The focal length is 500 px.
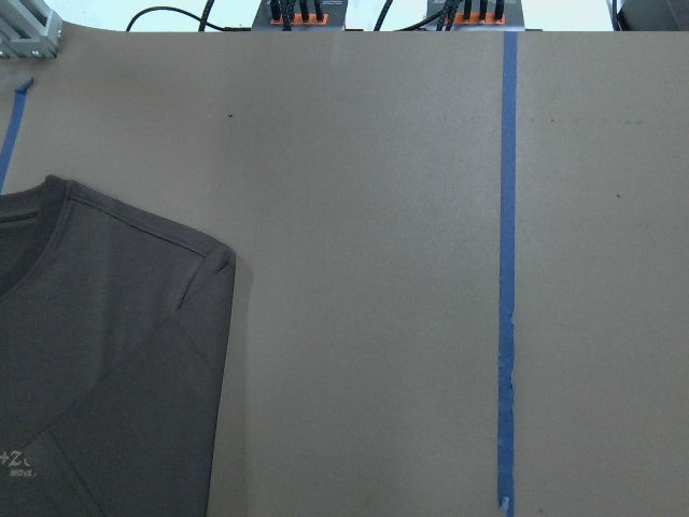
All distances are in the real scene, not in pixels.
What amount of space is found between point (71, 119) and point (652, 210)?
17.86 inches

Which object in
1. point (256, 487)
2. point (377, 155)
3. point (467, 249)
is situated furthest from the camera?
point (377, 155)

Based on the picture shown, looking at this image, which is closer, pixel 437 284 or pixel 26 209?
pixel 437 284

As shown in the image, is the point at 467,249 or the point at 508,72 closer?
the point at 467,249

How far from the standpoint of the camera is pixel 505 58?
15.25 inches

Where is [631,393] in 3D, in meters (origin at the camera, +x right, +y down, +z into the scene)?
(0.182, 0.087, 0.317)

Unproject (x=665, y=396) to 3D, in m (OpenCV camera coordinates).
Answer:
(0.202, 0.089, 0.314)

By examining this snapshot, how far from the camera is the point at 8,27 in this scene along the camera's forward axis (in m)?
0.391

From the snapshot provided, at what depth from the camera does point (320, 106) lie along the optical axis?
0.392 meters

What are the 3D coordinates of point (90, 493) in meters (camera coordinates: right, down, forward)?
(-0.170, 0.158, 0.331)

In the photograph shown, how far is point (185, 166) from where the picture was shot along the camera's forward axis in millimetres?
391

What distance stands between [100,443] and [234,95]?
0.277 meters

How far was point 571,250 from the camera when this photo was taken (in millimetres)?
344

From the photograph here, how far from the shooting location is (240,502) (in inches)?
12.69

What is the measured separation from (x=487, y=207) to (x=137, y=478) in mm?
304

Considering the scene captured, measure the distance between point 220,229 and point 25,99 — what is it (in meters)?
0.215

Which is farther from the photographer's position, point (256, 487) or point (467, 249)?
point (467, 249)

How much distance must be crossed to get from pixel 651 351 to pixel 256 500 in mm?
273

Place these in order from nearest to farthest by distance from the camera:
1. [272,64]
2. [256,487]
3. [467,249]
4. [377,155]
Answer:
[256,487], [467,249], [377,155], [272,64]

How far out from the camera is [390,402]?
330mm

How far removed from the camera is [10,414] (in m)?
0.351

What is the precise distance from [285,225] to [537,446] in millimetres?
226

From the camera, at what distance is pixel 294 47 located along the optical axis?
0.408 metres
